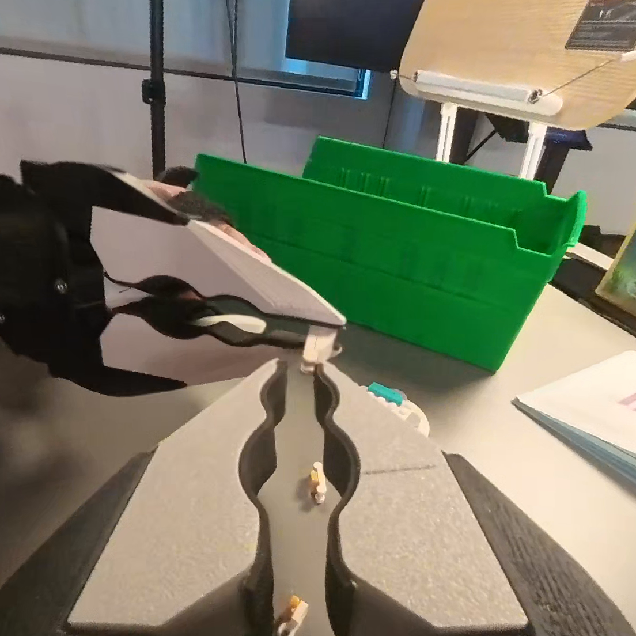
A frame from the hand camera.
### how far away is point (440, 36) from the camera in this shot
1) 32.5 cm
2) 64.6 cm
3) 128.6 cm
2)

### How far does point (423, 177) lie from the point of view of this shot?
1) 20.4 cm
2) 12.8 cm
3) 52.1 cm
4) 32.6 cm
3)

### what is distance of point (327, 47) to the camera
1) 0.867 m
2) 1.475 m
2)

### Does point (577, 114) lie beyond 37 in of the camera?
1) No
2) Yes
1)

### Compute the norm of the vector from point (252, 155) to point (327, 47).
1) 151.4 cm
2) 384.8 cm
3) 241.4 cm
1)

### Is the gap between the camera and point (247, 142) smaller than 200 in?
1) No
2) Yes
2)

